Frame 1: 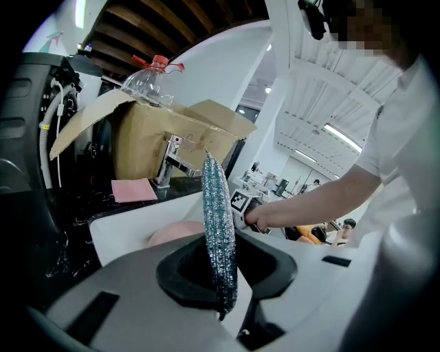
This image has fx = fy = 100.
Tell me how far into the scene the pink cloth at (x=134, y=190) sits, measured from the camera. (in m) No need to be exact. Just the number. 0.2
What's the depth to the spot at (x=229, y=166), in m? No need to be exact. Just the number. 1.8
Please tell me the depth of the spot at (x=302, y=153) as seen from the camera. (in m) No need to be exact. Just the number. 4.2
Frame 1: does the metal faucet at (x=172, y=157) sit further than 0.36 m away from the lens nope
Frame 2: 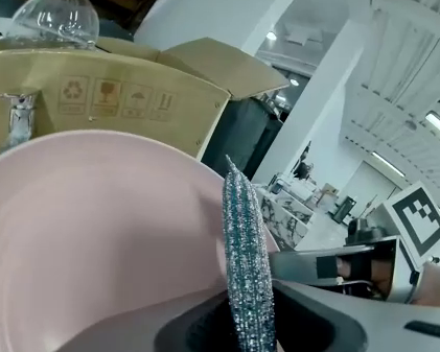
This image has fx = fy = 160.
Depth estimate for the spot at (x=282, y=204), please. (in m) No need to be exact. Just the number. 1.2
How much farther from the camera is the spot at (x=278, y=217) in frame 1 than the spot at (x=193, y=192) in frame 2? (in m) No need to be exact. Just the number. 0.1
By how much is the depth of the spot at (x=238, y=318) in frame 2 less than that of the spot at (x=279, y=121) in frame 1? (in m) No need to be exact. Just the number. 3.0
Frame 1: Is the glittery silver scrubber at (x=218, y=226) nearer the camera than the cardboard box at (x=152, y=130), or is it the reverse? glittery silver scrubber
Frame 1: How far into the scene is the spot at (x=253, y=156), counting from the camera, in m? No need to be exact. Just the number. 1.6
